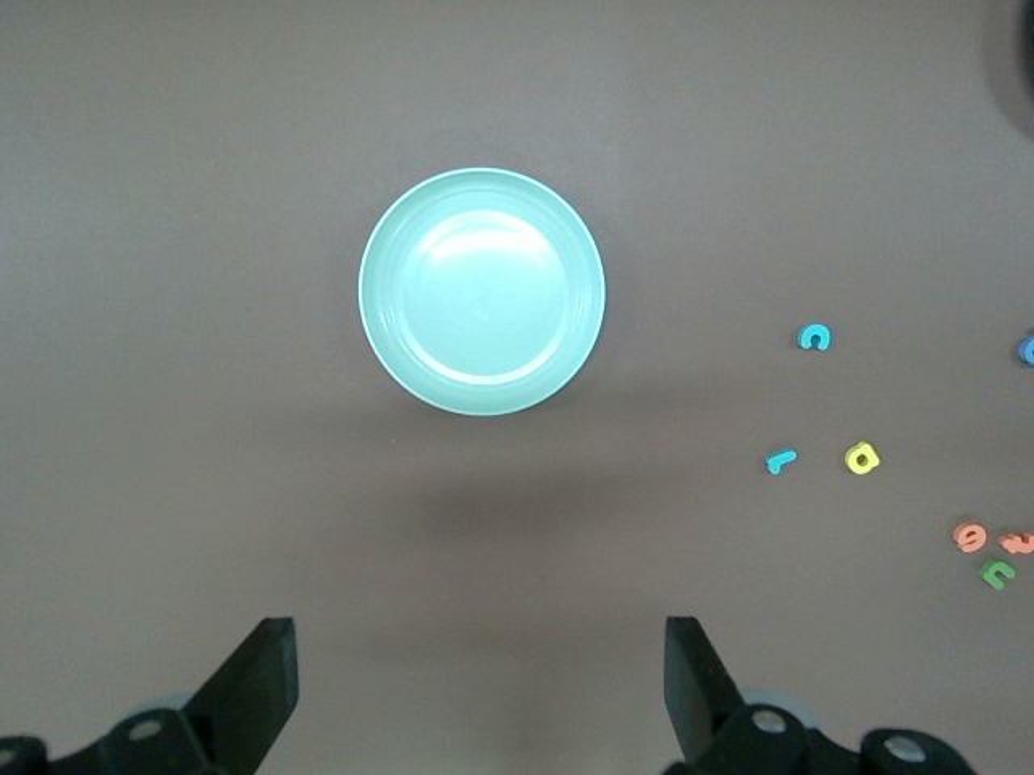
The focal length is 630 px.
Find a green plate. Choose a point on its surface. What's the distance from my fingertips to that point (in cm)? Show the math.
Where the fingertips would meet: pixel (482, 631), depth ≈ 16.4 cm
Green plate: pixel (482, 291), depth ≈ 52.2 cm
Forward = object depth - fingertip depth = 52.2 - 16.4 = 35.8 cm
Right of the fingertips ≈ -2.3 cm
Down from the fingertips ≈ -14.8 cm
Distance = √(forward² + right² + down²) = √(35.8² + (-2.3)² + (-14.8)²) = 38.8 cm
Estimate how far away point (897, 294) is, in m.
0.530
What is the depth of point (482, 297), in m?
0.523
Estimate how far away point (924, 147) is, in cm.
50.8
